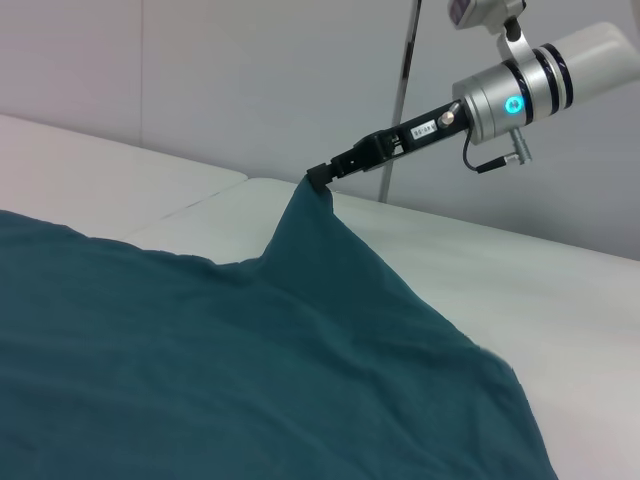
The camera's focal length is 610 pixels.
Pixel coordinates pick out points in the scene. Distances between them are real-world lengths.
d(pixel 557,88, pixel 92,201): 49 cm.
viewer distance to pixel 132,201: 70 cm.
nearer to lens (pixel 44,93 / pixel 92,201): Pixel 92,201.
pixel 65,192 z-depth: 71 cm.
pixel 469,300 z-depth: 57 cm.
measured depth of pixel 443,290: 58 cm.
